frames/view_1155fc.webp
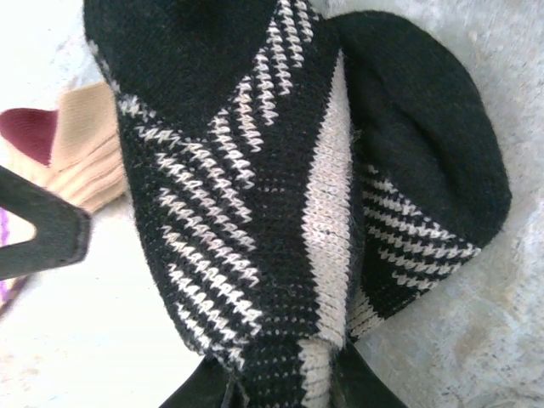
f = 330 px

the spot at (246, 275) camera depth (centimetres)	6
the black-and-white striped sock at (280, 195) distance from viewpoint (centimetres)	7
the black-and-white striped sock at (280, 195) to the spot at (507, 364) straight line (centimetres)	7
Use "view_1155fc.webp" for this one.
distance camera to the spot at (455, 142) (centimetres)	8
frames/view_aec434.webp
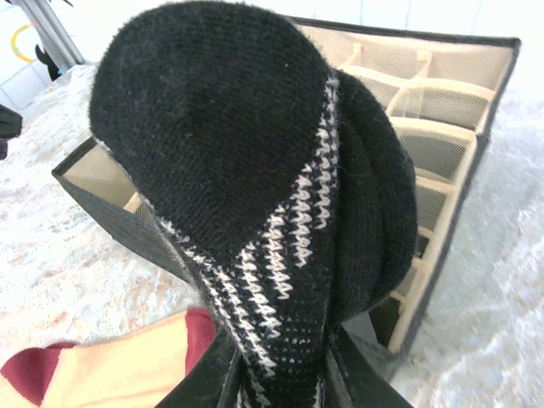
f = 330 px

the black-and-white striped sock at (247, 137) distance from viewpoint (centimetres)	6
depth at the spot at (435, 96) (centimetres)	32
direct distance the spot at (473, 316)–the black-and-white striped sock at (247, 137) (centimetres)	28
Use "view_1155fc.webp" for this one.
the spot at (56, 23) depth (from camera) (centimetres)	30
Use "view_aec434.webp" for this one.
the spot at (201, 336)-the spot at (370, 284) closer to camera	spot at (370, 284)
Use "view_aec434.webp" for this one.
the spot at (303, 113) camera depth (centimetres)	6
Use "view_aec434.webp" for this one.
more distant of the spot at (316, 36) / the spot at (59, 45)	spot at (59, 45)
